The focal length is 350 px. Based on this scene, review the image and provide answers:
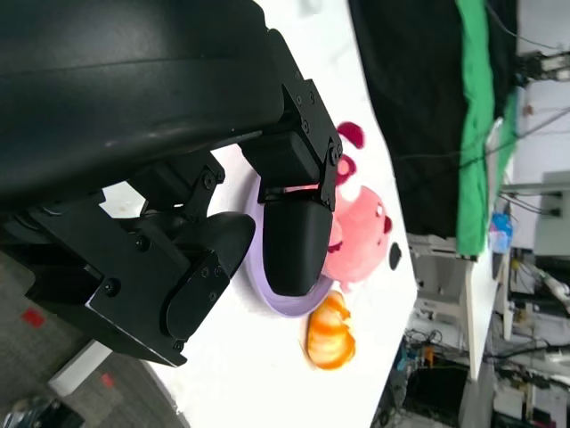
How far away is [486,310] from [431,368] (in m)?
1.477

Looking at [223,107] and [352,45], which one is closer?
[223,107]

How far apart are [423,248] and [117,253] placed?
3.767 feet

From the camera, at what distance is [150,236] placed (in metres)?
0.091

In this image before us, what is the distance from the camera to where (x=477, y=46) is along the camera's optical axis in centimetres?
81.7

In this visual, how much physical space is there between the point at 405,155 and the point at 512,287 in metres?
2.198

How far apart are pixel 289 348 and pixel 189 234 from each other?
374mm

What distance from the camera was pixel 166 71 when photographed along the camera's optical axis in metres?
0.063

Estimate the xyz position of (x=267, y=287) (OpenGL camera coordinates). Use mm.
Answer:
(-26, -85, -407)

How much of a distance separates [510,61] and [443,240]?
63.1cm

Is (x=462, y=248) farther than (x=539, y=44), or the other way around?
(x=539, y=44)

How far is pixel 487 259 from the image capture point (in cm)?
133.0

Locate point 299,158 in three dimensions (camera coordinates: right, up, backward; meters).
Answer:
(0.004, 0.020, -0.128)

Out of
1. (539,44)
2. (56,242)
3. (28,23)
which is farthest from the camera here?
(539,44)

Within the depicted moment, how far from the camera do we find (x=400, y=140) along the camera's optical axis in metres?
0.934

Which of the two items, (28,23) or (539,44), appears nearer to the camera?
(28,23)

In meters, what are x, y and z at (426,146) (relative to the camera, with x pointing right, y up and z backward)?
(0.354, 0.175, -0.916)

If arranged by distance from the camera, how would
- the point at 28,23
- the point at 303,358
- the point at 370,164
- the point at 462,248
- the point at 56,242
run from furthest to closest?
the point at 462,248, the point at 370,164, the point at 303,358, the point at 56,242, the point at 28,23

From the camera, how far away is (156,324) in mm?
92

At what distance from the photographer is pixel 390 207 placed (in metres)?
0.713

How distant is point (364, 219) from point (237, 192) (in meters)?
0.138

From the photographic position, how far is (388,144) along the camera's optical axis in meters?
0.958

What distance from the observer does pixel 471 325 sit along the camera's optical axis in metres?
1.240
